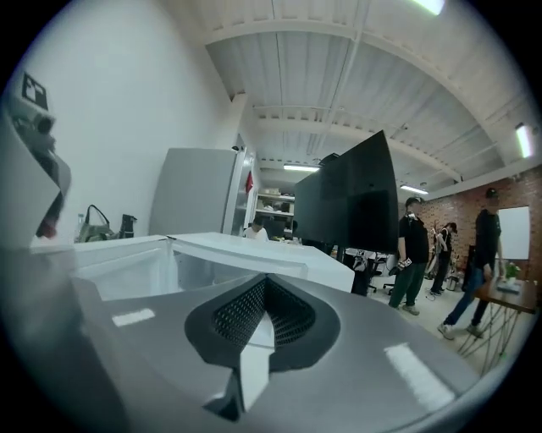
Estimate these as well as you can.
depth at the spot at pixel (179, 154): 70.2 centimeters.
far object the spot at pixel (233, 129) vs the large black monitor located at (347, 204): The spot at pixel (233, 129).
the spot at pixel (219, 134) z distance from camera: 146.1 centimeters.
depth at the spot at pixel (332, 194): 101.6 centimeters.
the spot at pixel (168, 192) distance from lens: 68.4 centimeters.
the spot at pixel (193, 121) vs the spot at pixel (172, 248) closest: The spot at pixel (172, 248).
